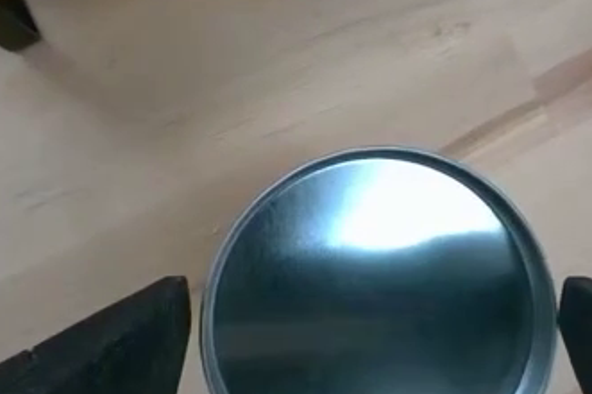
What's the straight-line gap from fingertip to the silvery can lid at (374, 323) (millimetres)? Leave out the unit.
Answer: 4
